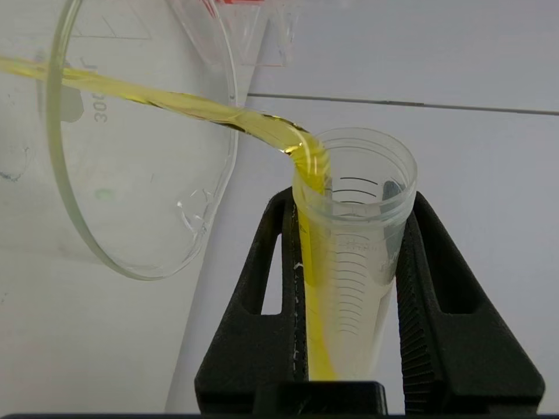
How far does the camera sit from the spot at [431, 103] in inches? Number only. 15
Estimate the real-world distance between the spot at [222, 105] and the spot at [529, 110]. Report lengths in inches. Number only. 12
Between the spot at [222, 105] and the spot at [45, 103], which is further from where the shot was taken? spot at [222, 105]
Straight-line distance, the spot at [514, 316] to the spot at [143, 130] in inches? Number only. 13
In this picture, how far from the camera is the spot at [514, 316] in inches? Number only. 12
Camera-to-spot at [155, 238] range in inches? Number only. 11
For this image, determine the depth of the spot at [143, 130]. Report lengths in inches. Number only. 10
